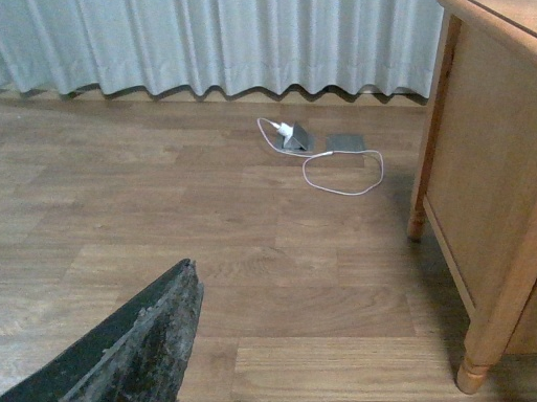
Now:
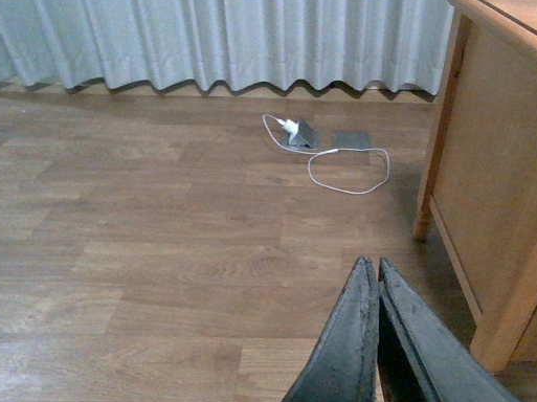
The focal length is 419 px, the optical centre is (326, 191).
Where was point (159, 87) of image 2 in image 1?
[154, 92]
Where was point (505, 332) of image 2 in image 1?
[498, 324]
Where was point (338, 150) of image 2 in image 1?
[333, 152]
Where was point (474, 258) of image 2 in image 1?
[467, 253]
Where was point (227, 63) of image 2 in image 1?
[222, 68]
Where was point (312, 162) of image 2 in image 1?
[307, 165]
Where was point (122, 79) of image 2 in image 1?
[118, 84]
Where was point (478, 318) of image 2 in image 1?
[472, 312]
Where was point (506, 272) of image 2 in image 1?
[497, 265]
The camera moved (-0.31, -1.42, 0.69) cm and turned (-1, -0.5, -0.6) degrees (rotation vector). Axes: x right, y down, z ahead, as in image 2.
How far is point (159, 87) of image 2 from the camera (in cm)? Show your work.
In image 1: (154, 92)
Lens distortion: small
Corrected for the turn = (154, 92) rotated by (1, 0.5, 0.6) degrees = (159, 83)
Shift in y = 83 - 87 = -4 px, too small to triangulate
Estimated depth ~ 154.7 cm
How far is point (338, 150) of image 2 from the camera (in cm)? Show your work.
In image 1: (333, 152)
Lens distortion: small
Corrected for the turn = (333, 152) rotated by (1, 0.5, 0.6) degrees = (337, 145)
Shift in y = 145 - 150 = -5 px, too small to triangulate
Estimated depth ~ 128.5 cm
